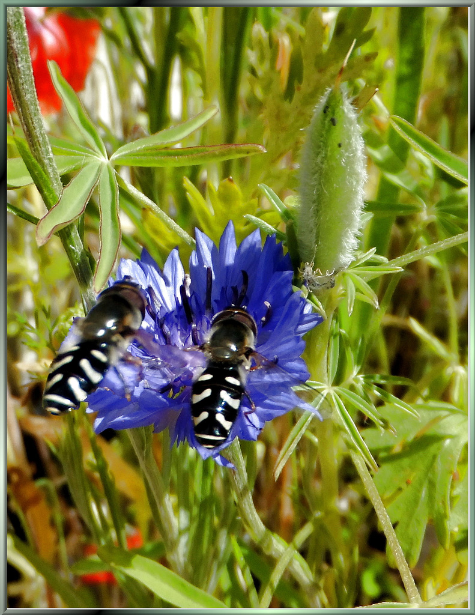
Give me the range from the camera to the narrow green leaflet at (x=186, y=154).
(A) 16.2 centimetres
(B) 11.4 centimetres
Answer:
A
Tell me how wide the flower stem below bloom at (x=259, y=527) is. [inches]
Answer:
0.1 inches
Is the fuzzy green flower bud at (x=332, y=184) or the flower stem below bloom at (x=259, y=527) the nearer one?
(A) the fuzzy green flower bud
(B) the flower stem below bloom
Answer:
A
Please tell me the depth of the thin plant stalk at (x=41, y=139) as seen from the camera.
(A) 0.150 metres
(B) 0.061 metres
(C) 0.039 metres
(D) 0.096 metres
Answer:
A
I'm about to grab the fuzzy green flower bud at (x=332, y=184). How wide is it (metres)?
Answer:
0.010 metres
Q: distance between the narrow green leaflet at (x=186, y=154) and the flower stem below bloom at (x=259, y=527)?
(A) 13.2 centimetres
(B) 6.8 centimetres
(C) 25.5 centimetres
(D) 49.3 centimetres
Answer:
B
